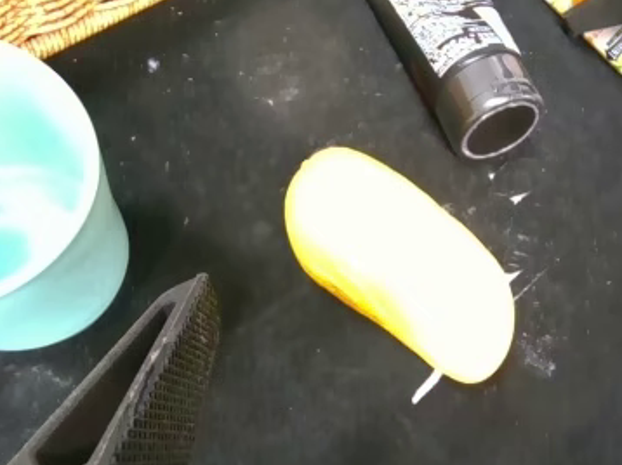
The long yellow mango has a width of 5.6 centimeters.
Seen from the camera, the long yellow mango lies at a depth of 22.6 centimeters.
